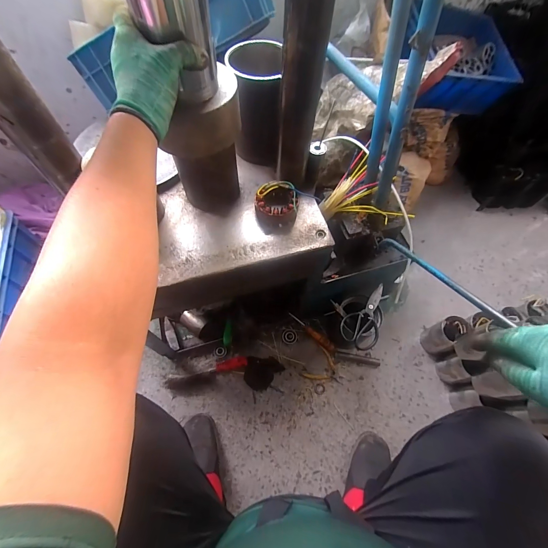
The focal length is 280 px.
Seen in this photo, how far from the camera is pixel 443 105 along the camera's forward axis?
0.93 metres

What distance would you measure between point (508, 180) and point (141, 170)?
4.432 feet

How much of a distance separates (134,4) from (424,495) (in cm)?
72.8

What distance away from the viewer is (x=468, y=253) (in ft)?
3.58

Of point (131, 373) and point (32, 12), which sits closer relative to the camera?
point (131, 373)

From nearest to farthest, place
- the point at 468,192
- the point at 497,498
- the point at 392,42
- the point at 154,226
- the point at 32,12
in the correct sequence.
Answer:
1. the point at 154,226
2. the point at 497,498
3. the point at 392,42
4. the point at 32,12
5. the point at 468,192

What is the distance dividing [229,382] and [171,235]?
1.630ft

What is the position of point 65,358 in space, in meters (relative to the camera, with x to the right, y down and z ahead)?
(-0.132, 0.053, 0.177)

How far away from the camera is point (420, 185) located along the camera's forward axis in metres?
1.04

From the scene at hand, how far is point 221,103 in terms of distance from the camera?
0.40 m

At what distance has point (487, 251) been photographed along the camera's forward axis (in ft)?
3.62

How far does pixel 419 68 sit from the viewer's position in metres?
0.42

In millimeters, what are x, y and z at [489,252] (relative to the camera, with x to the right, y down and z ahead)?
(847, -84, 1104)

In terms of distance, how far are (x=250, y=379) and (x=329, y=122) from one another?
0.74 m

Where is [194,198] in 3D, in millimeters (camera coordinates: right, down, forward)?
(-158, -150, 560)

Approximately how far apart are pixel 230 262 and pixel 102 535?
39.8cm

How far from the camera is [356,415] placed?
0.81 metres

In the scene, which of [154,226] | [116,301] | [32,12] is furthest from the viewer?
[32,12]

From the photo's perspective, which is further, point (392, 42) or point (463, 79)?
point (463, 79)

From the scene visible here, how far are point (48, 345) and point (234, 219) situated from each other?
1.398 feet

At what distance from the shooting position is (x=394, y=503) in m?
0.42

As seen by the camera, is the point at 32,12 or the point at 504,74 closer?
the point at 32,12

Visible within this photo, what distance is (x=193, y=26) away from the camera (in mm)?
335
